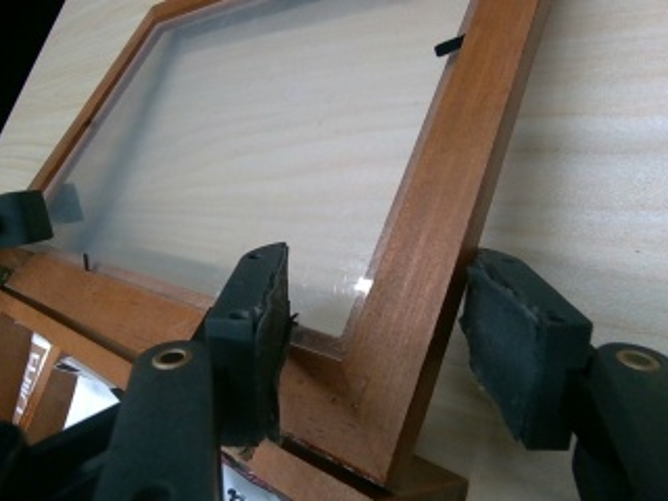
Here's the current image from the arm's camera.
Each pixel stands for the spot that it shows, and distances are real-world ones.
**Question:** The point at (474, 295) and the point at (205, 113): distance? Round it.
**Answer:** approximately 21 centimeters

**Question:** What distance separates the point at (9, 201) from the point at (562, 412)? Round it.
**Answer:** approximately 22 centimeters

**Question:** In three-dimensional space, how far apart are the point at (633, 149) and the point at (625, 358)? Round it.
**Answer:** approximately 8 centimeters

